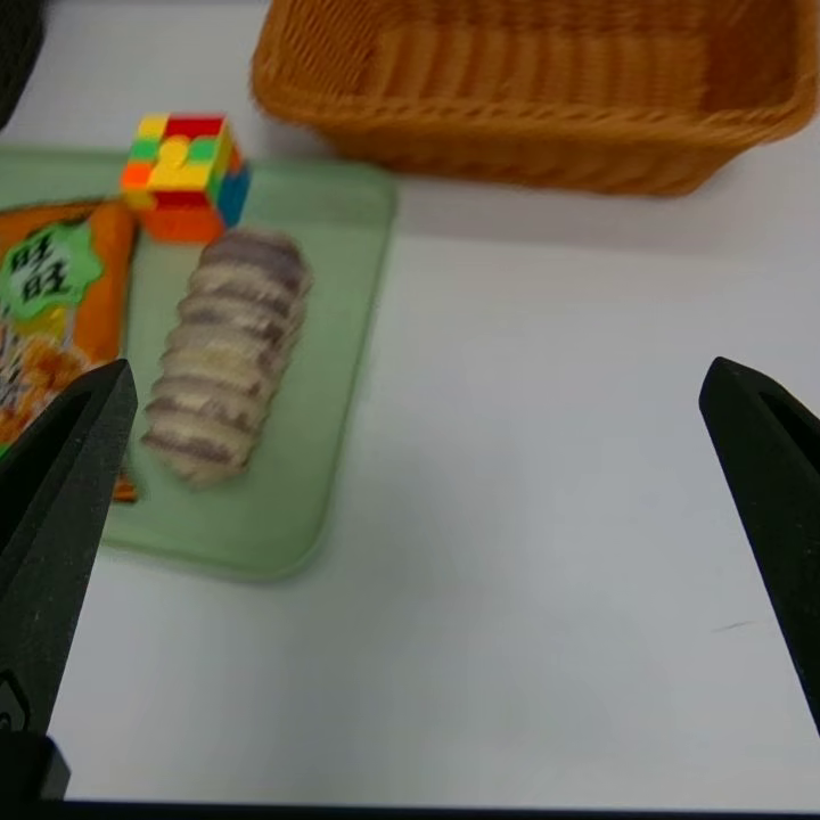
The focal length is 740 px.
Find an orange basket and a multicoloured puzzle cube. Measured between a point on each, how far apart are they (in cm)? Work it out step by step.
Orange basket: at (703, 87), depth: about 45.3 cm
Multicoloured puzzle cube: at (187, 172), depth: about 42.1 cm
Gap across the image: about 31.7 cm
Depth gap = 45.3 - 42.1 = 3.2 cm
Distance = sqrt(gap across the image^2 + depth gap^2) = sqrt(31.7^2 + 3.2^2) = 31.9 cm
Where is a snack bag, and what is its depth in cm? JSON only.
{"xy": [65, 240], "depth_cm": 43.0}
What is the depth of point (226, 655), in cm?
36.8
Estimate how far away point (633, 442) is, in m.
0.38
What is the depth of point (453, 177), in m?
0.46
